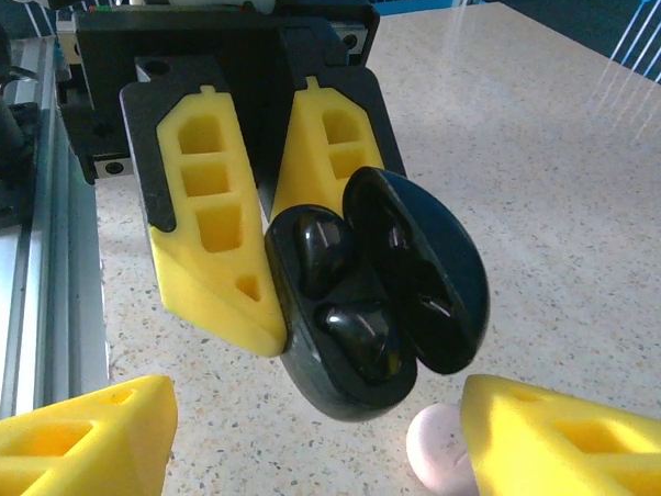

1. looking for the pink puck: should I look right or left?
right
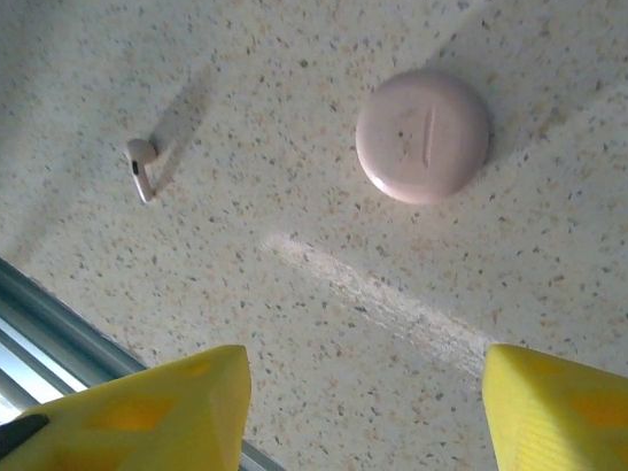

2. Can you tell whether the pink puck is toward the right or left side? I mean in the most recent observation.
right
